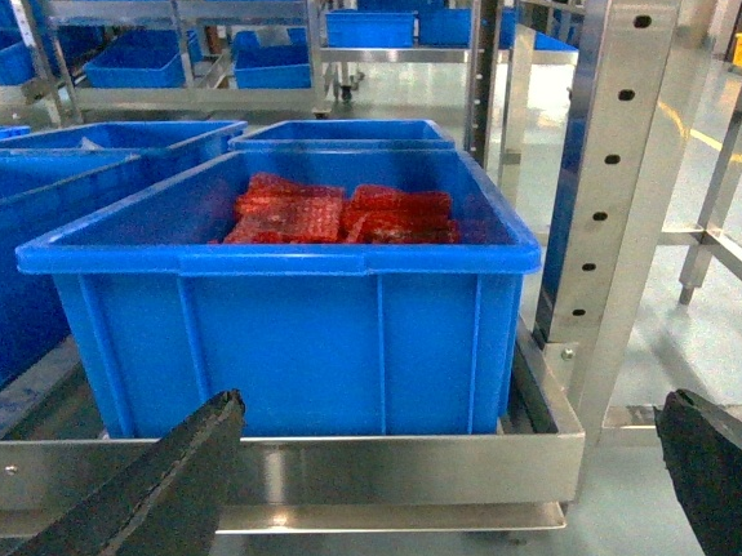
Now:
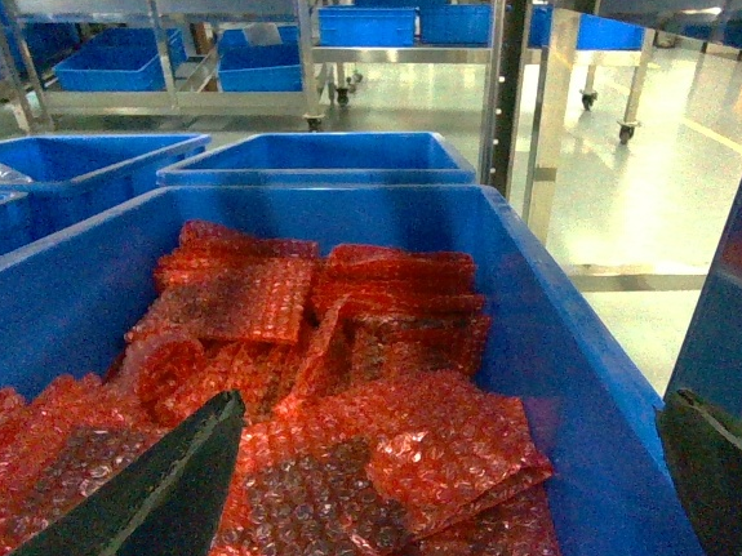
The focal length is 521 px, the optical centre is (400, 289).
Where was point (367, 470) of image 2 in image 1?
hidden
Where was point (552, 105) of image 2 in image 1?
[517, 98]
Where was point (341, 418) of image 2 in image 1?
hidden
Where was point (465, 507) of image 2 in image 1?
hidden
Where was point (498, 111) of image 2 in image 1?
[477, 102]
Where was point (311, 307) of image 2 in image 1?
[343, 224]
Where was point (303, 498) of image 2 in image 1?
hidden
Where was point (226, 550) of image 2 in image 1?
hidden
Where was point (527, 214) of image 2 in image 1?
[500, 182]
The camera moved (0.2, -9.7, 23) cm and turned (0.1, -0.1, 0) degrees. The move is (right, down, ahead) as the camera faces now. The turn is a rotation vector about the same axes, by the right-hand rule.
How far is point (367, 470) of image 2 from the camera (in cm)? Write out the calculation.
In image 1: hidden, so can't triangulate
Estimated depth ≈ 25.0 cm
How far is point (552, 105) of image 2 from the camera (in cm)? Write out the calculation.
In image 1: (517, 98)
Lens distortion: small
Corrected for the turn = (517, 98) rotated by (-0.1, 0.1, 0) degrees = (518, 99)
Shift in x = 518 - 552 = -34 px
Pixels from centre = 518 - 400 = 118 px
Depth = (focal length · move right - pixels from centre · move ahead) / shift = (521 · 0.2 - 118 · 23) / (-34) = (104.2 - 2714) / (-34) = -2609.8 / (-34) = 76.8 cm
